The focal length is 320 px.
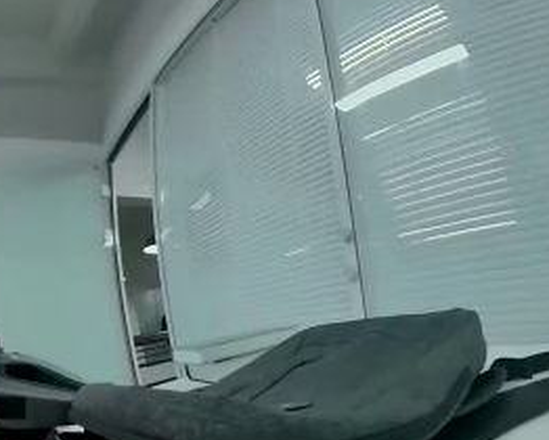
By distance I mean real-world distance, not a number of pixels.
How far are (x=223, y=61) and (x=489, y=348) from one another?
4.617 feet

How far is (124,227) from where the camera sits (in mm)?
2459

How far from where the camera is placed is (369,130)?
30.82 inches

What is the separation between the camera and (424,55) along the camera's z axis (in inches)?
27.50

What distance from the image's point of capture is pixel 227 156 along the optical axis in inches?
49.17

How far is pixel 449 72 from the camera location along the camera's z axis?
648 millimetres

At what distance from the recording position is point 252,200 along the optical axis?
1099mm

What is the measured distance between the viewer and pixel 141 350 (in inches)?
88.30

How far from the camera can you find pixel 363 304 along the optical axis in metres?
0.721

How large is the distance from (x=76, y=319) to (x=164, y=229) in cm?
103.5

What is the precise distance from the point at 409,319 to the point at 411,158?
17.34 inches

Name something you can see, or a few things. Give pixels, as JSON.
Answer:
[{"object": "backpack", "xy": [300, 376]}]

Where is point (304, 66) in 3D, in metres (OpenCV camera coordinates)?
(0.077, -0.470, 0.990)

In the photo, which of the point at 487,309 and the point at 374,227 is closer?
the point at 487,309

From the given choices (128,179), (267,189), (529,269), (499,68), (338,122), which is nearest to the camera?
(529,269)

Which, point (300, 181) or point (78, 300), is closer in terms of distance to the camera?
point (300, 181)

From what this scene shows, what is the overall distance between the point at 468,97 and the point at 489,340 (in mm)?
509

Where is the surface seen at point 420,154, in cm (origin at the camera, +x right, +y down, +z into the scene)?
(30.9, -15.9, 67.5)
